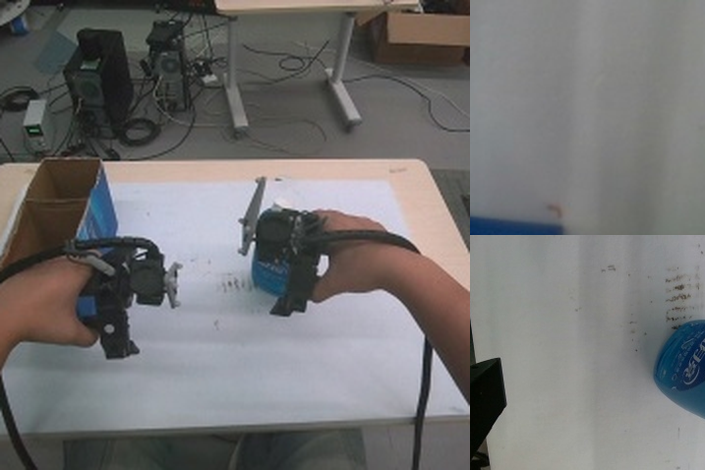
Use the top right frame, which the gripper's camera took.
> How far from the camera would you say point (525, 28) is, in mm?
216 mm
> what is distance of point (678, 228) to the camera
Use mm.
238 mm
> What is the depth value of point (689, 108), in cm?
21.9 cm
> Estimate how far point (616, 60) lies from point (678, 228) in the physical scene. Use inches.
4.2 in
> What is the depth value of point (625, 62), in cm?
21.6 cm
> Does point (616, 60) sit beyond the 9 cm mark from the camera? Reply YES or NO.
YES
